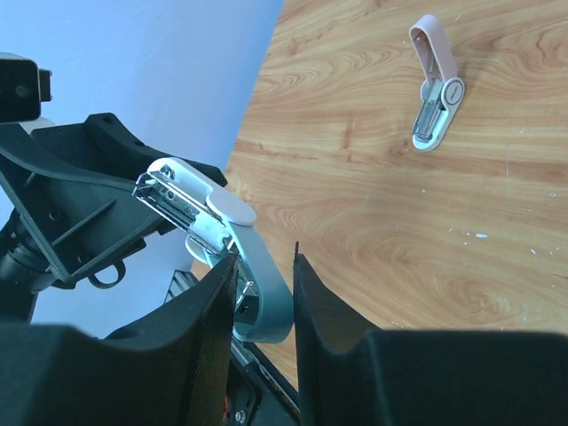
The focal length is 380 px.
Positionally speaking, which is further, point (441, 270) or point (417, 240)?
point (417, 240)

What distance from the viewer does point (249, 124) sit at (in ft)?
2.276

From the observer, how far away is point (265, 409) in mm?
437

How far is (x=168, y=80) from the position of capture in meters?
0.700

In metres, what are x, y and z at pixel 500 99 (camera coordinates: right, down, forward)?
(0.174, -0.091, 0.306)

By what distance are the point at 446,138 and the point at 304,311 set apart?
29.8cm

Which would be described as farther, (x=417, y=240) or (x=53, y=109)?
(x=53, y=109)

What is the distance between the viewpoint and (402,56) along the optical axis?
41.4cm

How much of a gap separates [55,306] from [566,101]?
788mm

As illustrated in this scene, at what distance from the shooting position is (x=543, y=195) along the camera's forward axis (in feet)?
0.856

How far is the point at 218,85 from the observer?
746 mm

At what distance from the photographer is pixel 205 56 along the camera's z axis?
0.722 metres

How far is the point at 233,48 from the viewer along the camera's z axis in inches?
29.28

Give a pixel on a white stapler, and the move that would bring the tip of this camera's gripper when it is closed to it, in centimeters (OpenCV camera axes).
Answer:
[215,209], offset (-2.4, -2.1, 2.5)

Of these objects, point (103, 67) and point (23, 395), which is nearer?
point (23, 395)

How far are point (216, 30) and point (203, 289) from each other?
2.388 ft

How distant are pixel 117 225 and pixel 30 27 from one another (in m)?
0.572

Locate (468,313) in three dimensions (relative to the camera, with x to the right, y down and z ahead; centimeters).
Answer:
(13.6, 7.4, 28.1)
